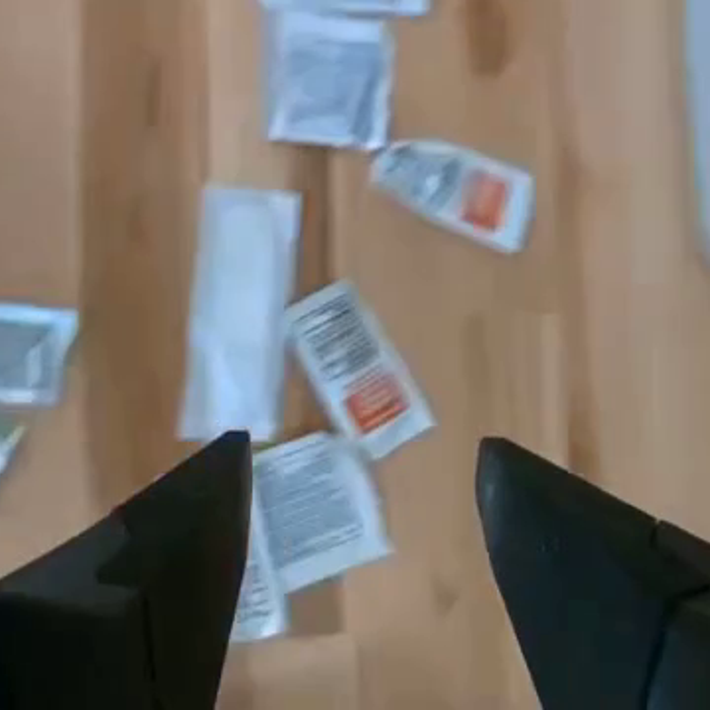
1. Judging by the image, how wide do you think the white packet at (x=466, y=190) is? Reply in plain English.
A gripper closing on the white packet at (x=466, y=190) needs an opening of about 0.032 m.
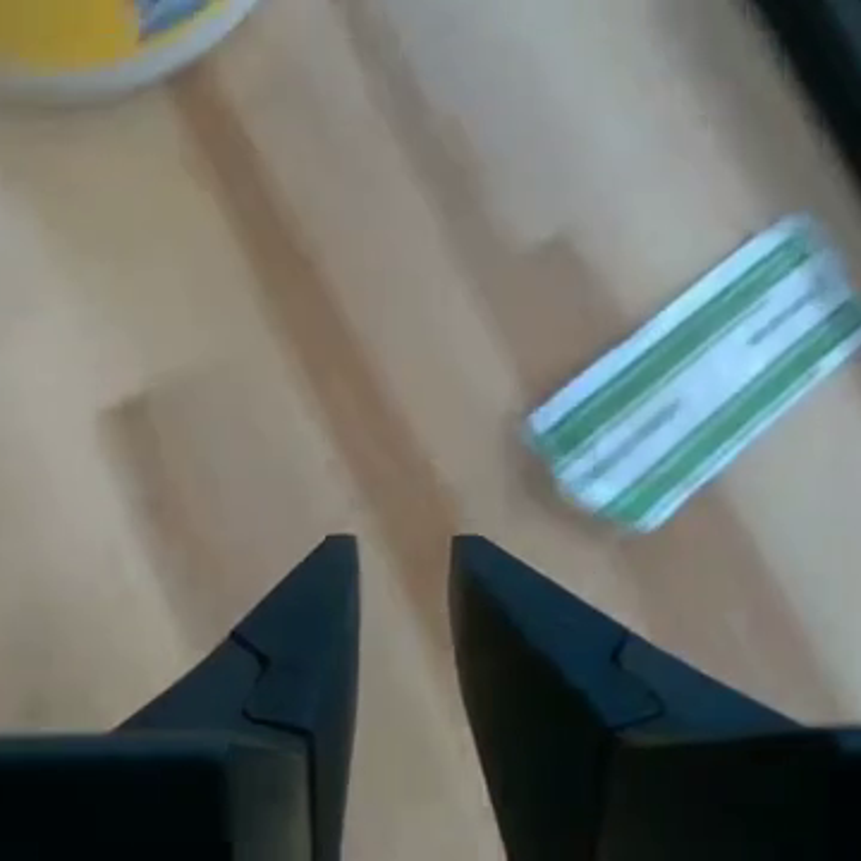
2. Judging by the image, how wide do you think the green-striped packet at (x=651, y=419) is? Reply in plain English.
A gripper closing on the green-striped packet at (x=651, y=419) needs an opening of about 0.035 m.
